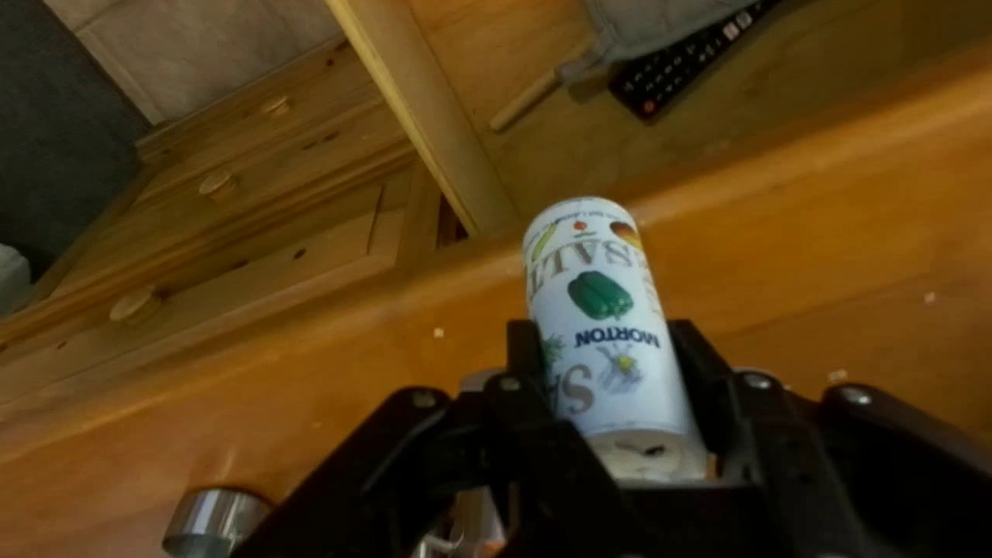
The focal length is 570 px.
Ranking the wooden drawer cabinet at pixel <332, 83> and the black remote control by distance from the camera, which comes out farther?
My answer is the wooden drawer cabinet.
